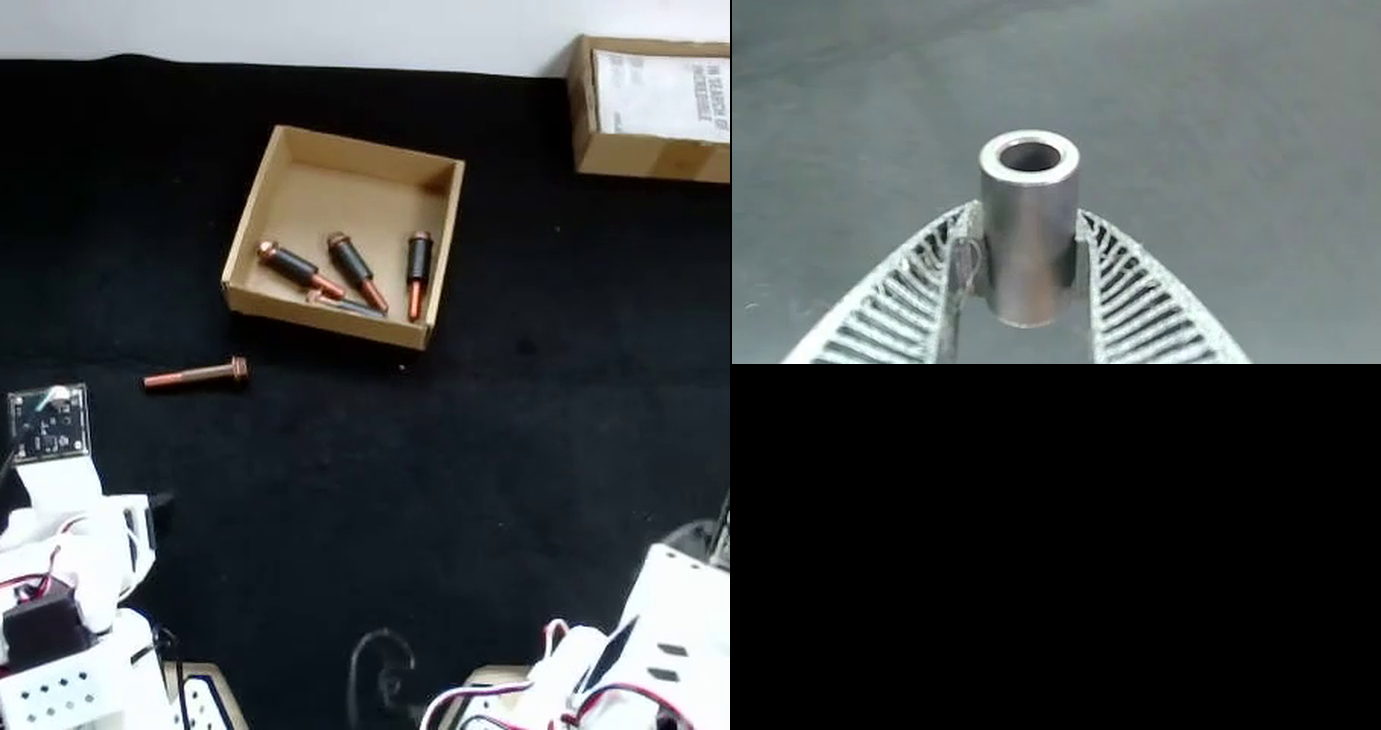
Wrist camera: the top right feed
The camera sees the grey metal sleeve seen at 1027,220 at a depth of 11.8 centimetres.
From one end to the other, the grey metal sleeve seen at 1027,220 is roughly 4.3 centimetres.
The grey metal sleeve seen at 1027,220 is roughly 1.9 centimetres across.
